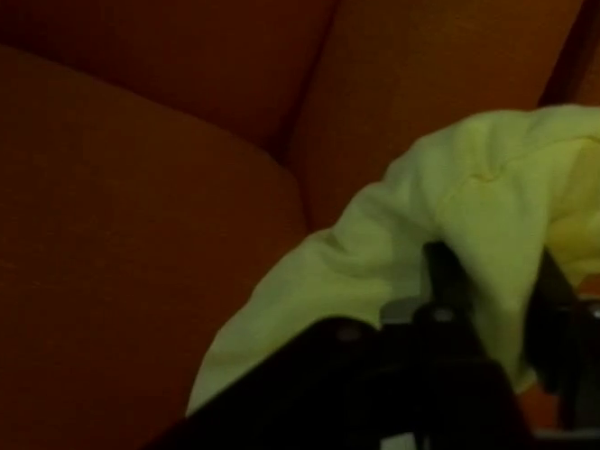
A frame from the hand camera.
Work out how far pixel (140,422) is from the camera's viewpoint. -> Approximately 233 mm.
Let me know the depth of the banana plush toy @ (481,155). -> Approximately 163 mm.
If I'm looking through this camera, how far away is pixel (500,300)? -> Approximately 144 mm.
